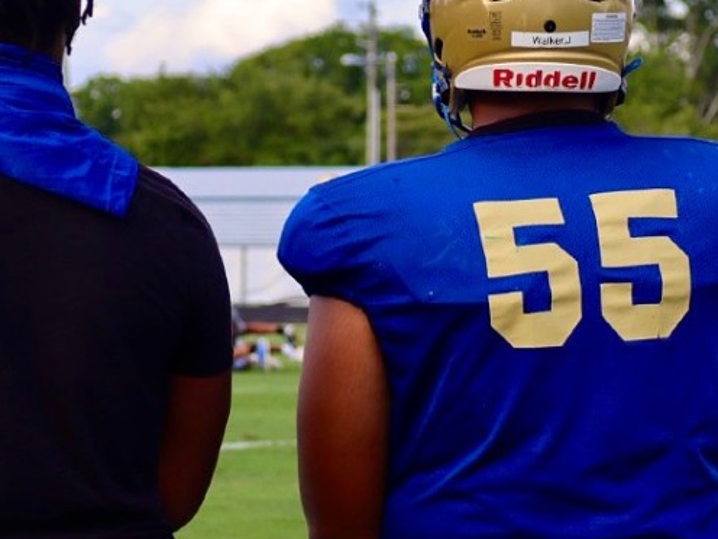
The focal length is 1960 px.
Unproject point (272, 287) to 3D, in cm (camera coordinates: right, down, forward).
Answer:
(-185, 39, 4206)

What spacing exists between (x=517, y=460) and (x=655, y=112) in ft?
252

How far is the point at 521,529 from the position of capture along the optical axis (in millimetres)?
2787

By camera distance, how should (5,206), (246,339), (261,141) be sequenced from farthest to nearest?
(261,141) > (246,339) > (5,206)

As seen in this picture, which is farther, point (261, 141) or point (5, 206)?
point (261, 141)

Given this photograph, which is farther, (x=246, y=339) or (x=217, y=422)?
(x=246, y=339)

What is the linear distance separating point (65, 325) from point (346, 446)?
46cm

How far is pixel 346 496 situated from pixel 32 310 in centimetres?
55

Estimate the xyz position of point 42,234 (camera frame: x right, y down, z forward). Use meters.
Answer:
(-0.45, -0.05, 2.76)

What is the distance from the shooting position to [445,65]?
10.3 ft

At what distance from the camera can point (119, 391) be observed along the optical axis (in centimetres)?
282

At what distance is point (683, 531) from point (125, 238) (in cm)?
91

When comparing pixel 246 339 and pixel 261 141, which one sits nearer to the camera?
pixel 246 339

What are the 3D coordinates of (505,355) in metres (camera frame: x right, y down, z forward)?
(0.21, 0.12, 2.79)

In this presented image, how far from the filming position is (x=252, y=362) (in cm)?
2265

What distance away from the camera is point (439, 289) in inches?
110

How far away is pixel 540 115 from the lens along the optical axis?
301 cm

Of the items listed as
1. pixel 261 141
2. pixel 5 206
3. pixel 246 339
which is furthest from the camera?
pixel 261 141

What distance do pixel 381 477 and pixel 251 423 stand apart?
42.9ft

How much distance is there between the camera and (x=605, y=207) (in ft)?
9.36

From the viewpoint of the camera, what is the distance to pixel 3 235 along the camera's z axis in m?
2.74

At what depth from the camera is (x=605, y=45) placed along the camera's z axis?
10.0 ft

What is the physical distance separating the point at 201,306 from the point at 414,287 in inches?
13.6
